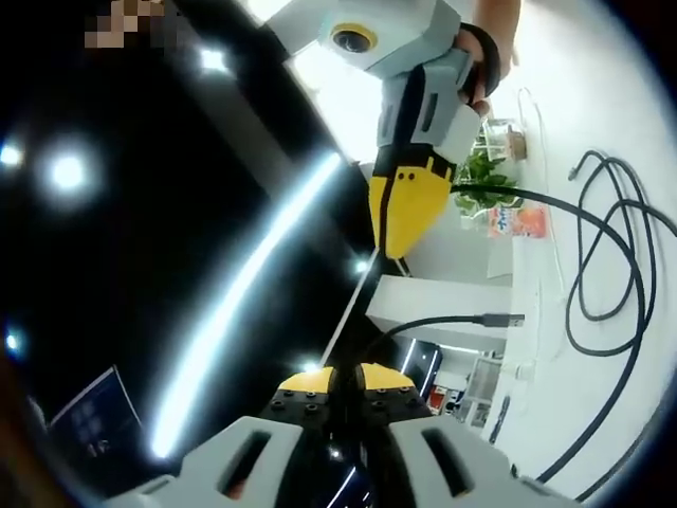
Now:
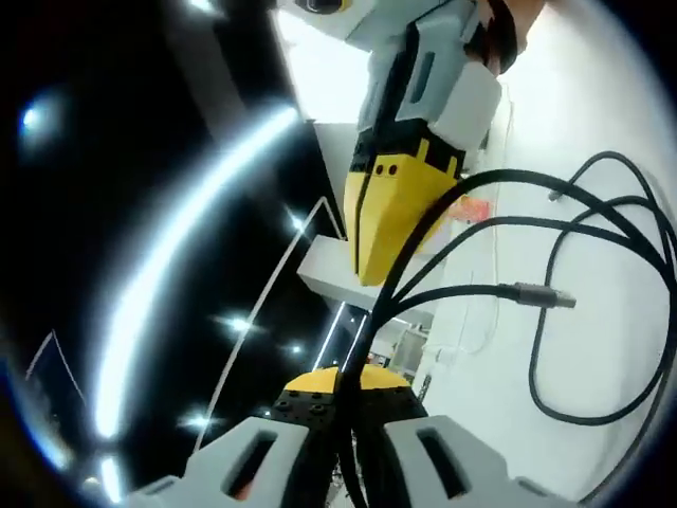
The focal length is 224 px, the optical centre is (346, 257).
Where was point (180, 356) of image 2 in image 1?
[247, 399]
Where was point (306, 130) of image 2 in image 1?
[353, 173]
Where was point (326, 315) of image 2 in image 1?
[397, 354]
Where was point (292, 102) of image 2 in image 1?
[334, 148]
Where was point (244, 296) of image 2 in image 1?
[314, 342]
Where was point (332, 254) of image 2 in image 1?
[398, 291]
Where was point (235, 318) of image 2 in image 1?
[306, 362]
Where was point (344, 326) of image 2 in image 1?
[416, 363]
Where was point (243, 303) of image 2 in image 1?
[314, 348]
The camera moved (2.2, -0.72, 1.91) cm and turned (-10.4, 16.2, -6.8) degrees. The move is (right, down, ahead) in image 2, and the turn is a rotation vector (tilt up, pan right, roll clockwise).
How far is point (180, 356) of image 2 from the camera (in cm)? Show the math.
Same point in image 1: (247, 399)
Lens distortion: too large to triangulate
Depth by eye ~ 188.8 cm
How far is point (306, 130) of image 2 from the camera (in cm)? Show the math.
Same point in image 1: (353, 173)
Lens distortion: too large to triangulate
Depth by eye ~ 273.0 cm
